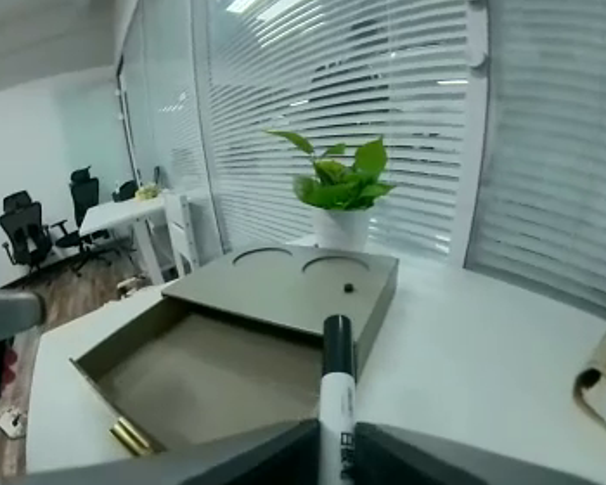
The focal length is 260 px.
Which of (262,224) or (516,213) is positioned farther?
(262,224)

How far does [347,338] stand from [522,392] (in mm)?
186

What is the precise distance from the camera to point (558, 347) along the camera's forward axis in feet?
0.63

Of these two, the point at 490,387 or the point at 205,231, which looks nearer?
the point at 490,387

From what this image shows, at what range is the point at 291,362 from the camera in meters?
0.23

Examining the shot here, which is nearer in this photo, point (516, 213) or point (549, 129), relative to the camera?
point (549, 129)

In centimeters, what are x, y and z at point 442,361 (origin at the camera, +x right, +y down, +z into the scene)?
(13.4, 11.2, 21.0)

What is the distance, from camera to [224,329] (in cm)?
28.7

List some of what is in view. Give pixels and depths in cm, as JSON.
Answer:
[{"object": "black cap", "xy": [338, 347], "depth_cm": 12.8}]

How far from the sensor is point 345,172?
41.9cm

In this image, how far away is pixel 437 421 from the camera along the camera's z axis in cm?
15.1

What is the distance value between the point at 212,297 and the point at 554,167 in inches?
18.86

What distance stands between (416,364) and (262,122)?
2.565 ft

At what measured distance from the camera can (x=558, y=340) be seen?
7.87 inches

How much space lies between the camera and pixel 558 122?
25.4 centimetres

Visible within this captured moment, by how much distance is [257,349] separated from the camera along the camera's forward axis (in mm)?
253

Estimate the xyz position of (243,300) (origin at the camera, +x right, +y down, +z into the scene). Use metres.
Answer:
(-0.062, 0.058, 0.262)

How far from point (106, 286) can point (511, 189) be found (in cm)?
274.9
